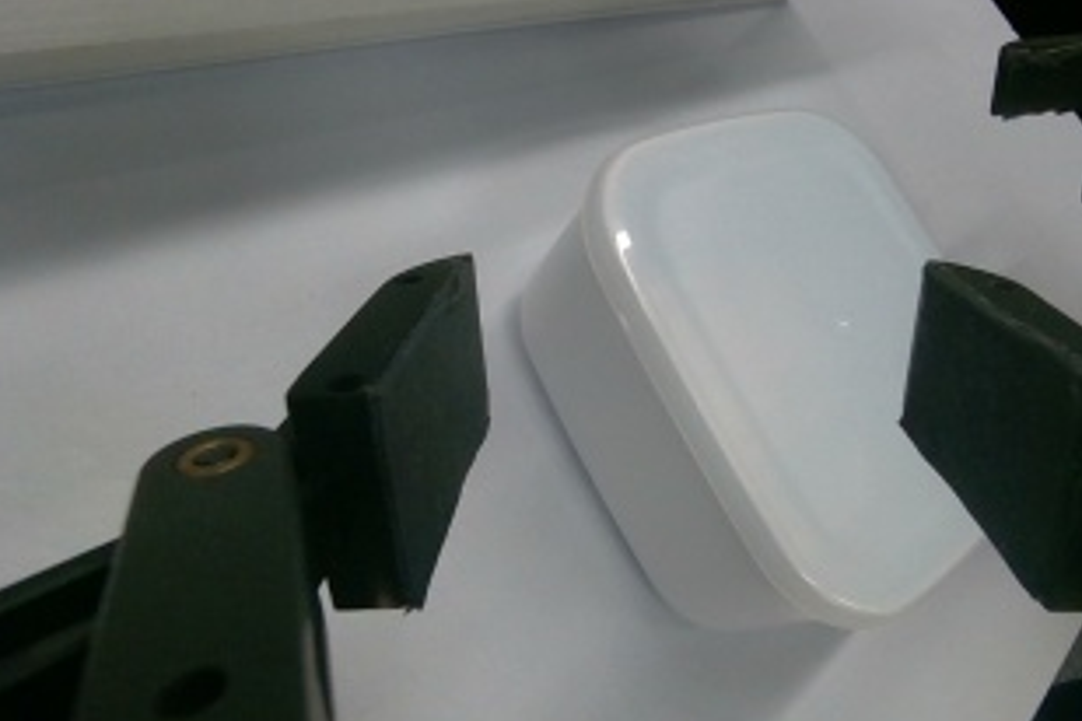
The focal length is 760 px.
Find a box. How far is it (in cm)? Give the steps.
Pixel: (765, 348)
Edge pixels: (703, 126), (779, 624)
Apparent size = √((779 - 703)² + (624 - 126)²) = 504 px
Real size ≈ 12.1 cm
Distance = focal length × real size / apparent size = 760 × 12.1 / 504 = 18.2 cm
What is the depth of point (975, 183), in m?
0.40
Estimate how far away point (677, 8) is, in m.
0.31
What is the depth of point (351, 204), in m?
0.21
